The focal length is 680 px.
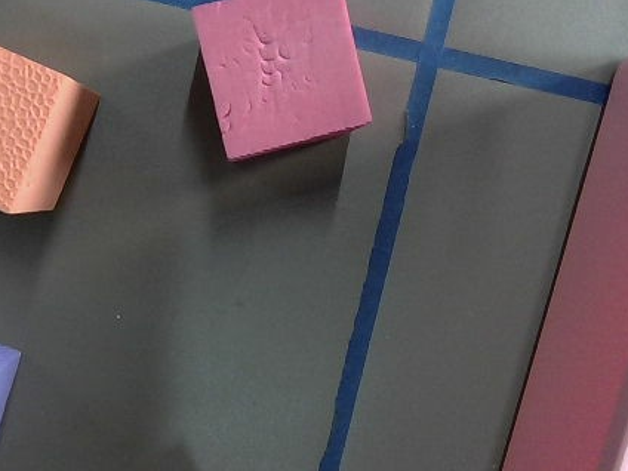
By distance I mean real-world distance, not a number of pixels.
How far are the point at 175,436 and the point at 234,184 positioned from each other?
0.422 ft

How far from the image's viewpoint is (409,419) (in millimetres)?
346

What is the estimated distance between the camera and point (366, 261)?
1.109ft

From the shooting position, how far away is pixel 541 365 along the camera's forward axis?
0.337 metres

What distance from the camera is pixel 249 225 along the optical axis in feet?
1.088

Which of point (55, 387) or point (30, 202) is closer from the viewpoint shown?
point (30, 202)

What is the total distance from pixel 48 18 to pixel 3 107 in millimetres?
77

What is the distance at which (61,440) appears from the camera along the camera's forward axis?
13.07 inches

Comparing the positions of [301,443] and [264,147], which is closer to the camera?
[264,147]

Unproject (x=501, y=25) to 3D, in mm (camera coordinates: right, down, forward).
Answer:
(89, -100, 335)

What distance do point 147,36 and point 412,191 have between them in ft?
0.484

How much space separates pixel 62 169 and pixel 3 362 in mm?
94

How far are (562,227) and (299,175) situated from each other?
0.130 meters

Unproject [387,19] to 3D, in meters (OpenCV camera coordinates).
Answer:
(0.035, -0.103, 0.330)

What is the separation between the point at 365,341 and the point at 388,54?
5.50 inches

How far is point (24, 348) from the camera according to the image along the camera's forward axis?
0.327m

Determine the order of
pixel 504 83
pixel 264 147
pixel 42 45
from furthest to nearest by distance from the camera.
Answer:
pixel 504 83 > pixel 42 45 > pixel 264 147

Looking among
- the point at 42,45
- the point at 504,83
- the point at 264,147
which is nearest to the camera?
the point at 264,147

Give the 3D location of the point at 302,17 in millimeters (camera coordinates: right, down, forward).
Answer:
(-4, -86, 270)

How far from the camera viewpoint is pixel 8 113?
0.856ft

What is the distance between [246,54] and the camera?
0.885 ft

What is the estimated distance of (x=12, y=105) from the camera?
0.260m

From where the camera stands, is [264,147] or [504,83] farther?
[504,83]
